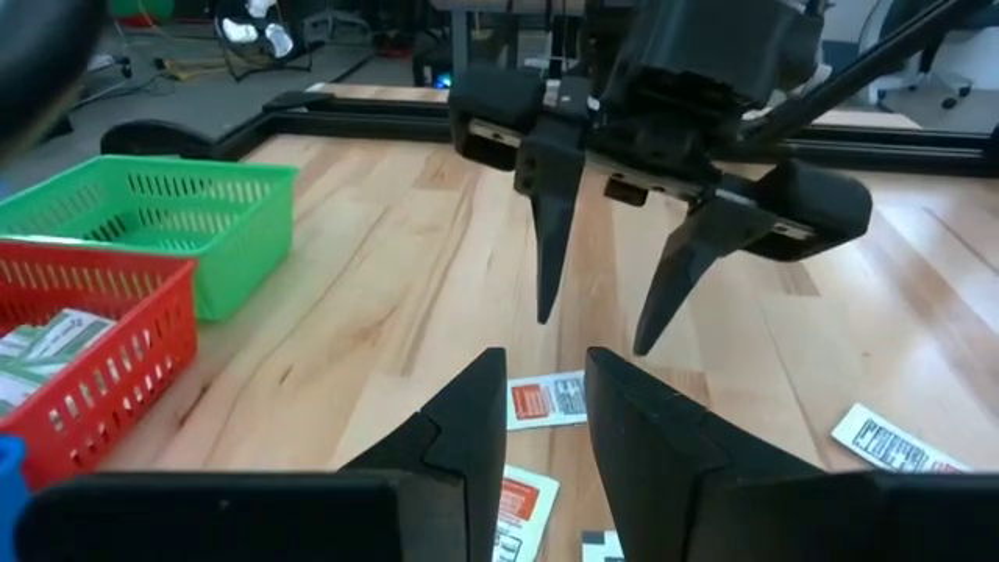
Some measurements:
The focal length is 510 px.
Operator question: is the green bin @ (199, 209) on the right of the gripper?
no
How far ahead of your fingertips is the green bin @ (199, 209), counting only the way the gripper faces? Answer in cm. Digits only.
26.3
